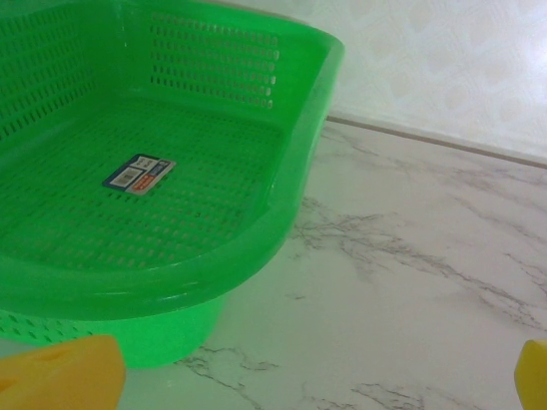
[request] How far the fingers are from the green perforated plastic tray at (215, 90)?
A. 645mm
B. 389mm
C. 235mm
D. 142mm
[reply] B. 389mm
